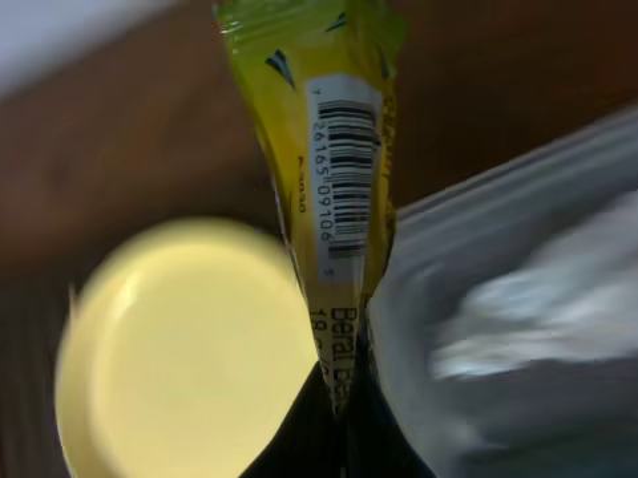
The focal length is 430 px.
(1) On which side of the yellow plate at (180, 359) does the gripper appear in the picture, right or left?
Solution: Right.
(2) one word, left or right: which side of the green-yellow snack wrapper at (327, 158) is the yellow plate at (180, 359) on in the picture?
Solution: Left.
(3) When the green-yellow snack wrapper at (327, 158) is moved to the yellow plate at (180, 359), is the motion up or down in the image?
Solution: Down.
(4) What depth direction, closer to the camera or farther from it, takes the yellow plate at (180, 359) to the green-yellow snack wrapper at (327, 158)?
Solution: Closer.
